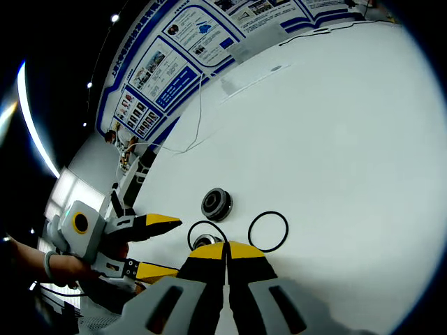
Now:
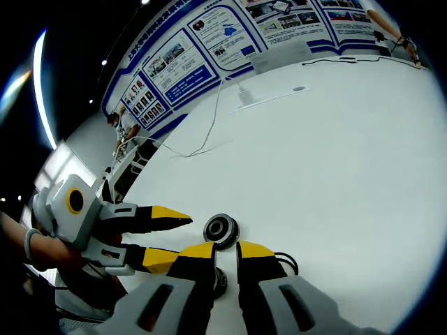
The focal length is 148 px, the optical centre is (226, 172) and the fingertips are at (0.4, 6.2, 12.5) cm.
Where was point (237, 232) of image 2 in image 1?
[230, 201]
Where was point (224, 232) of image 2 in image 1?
[218, 202]
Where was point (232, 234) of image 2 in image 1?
[225, 203]
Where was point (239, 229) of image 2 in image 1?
[232, 200]
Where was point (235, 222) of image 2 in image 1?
[228, 194]
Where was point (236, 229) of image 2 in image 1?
[229, 198]
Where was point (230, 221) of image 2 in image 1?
[222, 193]
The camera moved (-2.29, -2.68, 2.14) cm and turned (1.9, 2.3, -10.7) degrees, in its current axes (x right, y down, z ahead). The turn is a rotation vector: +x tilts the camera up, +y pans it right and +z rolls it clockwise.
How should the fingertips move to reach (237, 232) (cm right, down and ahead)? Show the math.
Match in image 1: (230, 201)
Lens distortion: too large to triangulate
Depth ≈ 16.2 cm
Right of the camera ≈ 1.3 cm
Down from the camera ≈ 7.0 cm
Offset = (right, down, depth) − fingertips = (1.3, 7.0, 16.2) − (0.4, 6.2, 12.5) = (0.9, 0.8, 3.7) cm
Between the fingers? no
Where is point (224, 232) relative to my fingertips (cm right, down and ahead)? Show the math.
Match in image 1: (218, 202)
Lens distortion: too large to triangulate
Depth ≈ 15.7 cm
Right of the camera ≈ -0.2 cm
Down from the camera ≈ 6.7 cm
Offset = (right, down, depth) − fingertips = (-0.2, 6.7, 15.7) − (0.4, 6.2, 12.5) = (-0.6, 0.5, 3.2) cm
Between the fingers? no
